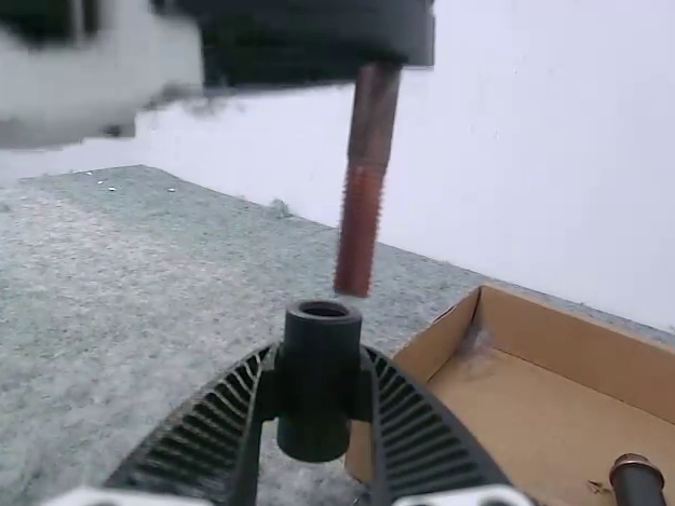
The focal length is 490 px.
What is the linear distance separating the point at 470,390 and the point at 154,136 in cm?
56.1

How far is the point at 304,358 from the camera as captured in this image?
0.12 meters

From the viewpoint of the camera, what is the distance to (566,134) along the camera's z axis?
397 millimetres

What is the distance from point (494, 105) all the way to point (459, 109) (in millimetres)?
31

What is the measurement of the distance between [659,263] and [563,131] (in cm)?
13.0

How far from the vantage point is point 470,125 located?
0.44m

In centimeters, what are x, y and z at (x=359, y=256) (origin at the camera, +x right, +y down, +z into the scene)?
(0.5, 0.1, 10.8)

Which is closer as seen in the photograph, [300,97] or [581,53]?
[581,53]

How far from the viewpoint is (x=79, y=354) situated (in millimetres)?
272

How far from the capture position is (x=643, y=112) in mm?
365

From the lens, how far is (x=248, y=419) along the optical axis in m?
0.10

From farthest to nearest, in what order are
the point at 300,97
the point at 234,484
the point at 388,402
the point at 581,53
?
the point at 300,97 > the point at 581,53 > the point at 388,402 > the point at 234,484

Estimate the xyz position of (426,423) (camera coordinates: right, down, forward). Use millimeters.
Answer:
(17, 33, 93)

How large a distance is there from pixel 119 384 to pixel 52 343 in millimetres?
58

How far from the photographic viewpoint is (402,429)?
9.1 centimetres

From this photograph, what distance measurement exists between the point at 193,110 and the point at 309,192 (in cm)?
19.7

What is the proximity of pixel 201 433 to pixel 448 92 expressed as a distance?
16.34 inches

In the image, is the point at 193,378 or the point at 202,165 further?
the point at 202,165

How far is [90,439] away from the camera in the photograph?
0.21 meters

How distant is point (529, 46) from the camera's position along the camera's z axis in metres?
0.40

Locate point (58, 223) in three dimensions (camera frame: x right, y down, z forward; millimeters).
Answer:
(-256, -27, 457)

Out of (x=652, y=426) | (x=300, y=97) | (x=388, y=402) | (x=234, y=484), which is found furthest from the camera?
(x=300, y=97)

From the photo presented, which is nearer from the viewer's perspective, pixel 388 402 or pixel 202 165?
pixel 388 402
